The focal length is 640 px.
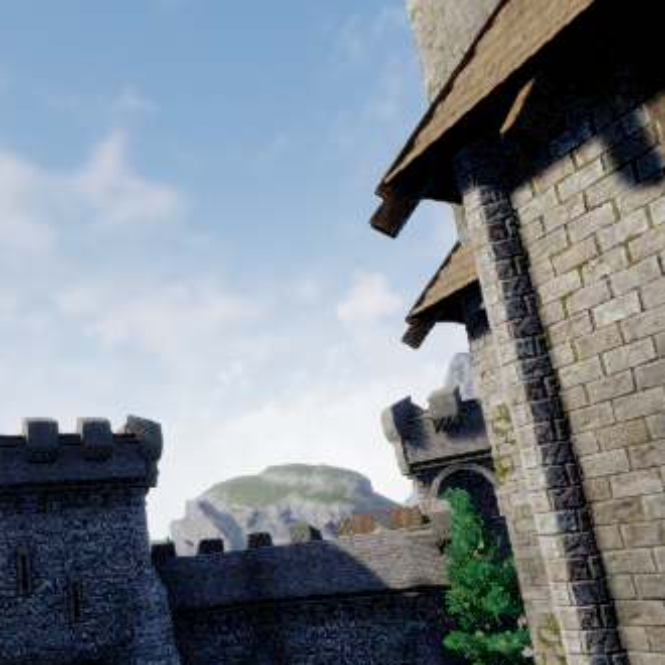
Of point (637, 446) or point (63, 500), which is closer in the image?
point (637, 446)

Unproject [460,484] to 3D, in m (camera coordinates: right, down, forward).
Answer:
(6.91, 8.79, 37.41)

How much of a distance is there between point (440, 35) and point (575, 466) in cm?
857

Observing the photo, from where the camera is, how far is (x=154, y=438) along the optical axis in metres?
29.7

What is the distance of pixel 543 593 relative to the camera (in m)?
9.30

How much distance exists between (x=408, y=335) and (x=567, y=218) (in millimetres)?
5063

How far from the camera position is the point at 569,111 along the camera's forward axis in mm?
6125

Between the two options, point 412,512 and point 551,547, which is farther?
point 412,512

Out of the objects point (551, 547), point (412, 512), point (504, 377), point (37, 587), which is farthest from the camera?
point (412, 512)

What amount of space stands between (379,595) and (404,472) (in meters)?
7.31

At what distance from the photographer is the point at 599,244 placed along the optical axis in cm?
577

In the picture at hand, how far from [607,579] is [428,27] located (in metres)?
9.74

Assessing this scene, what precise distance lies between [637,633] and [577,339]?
233 cm

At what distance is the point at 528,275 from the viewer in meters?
6.26

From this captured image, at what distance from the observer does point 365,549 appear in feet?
97.6

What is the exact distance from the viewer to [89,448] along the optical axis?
27578 mm

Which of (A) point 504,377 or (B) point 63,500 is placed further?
(B) point 63,500

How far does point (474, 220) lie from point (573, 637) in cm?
373

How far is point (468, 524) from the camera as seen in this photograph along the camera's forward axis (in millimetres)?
24184

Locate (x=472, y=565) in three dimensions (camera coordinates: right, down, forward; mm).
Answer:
(4703, 8182, 22756)

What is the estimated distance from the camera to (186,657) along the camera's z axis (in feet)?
96.6

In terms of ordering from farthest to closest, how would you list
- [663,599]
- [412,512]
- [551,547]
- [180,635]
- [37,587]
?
1. [412,512]
2. [180,635]
3. [37,587]
4. [551,547]
5. [663,599]

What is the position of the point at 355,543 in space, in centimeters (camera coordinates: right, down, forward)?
(98, 1001, 3000)
